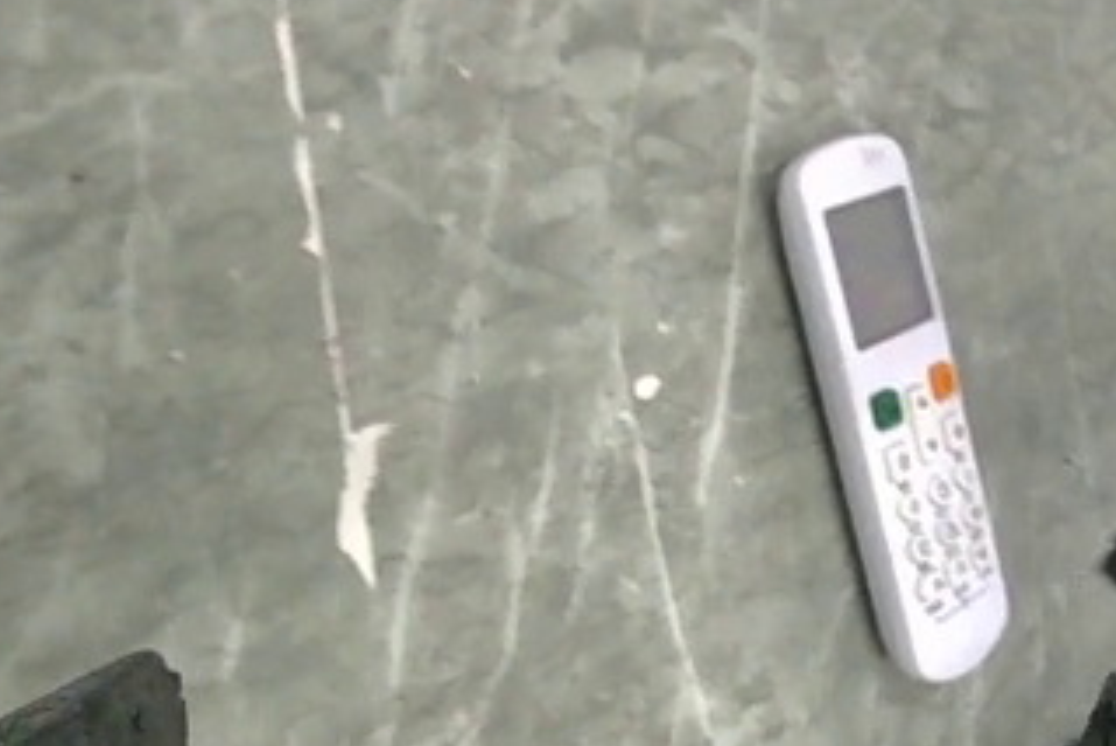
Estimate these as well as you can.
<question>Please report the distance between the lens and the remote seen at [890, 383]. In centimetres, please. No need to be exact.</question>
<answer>Looks like 39cm.</answer>
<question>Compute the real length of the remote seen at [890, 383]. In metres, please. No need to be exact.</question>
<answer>0.14m, roughly.</answer>
